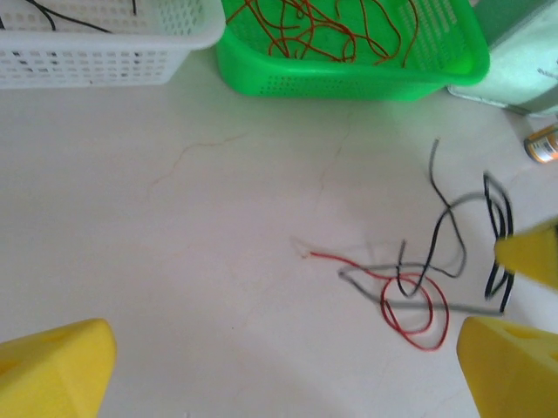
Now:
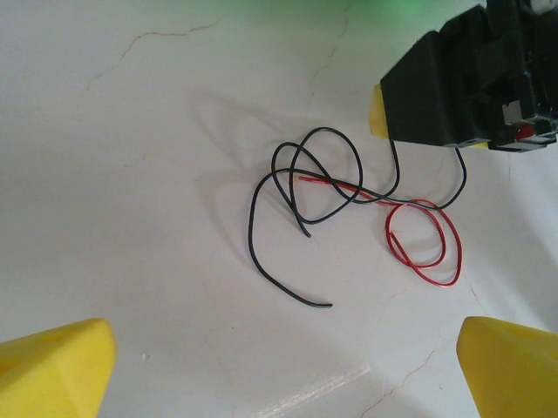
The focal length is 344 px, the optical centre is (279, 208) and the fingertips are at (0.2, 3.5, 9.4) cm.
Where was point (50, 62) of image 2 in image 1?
[120, 172]
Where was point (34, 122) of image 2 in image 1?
[106, 221]
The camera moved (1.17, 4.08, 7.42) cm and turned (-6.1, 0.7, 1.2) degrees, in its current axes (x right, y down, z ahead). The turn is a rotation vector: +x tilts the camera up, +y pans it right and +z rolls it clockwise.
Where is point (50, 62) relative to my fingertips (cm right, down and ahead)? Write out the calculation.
Same point in image 1: (120, 172)
Lens distortion: small
With the camera's turn undone = (120, 172) rotated by (6.1, -0.7, -1.2) degrees = (111, 138)
Shift in y = 138 - 62 = 76 px
Pixels from centre = 138 - 208 = -70 px
Depth = (focal length * move down - pixels from centre * move ahead) / shift = (344 * 4.08 - (-70) * 7.42) / 76 = (1403.52 - (-519.4)) / 76 = 1922.92 / 76 = 25.3 cm
Right of the camera: about -17.1 cm
Down from the camera: about -10.9 cm
From the fingertips = (right, down, depth) - fingertips = (-17.1, -10.9, 25.3) - (0.2, 3.5, 9.4) = (-17.3, -14.4, 15.9) cm
Between the fingers? no
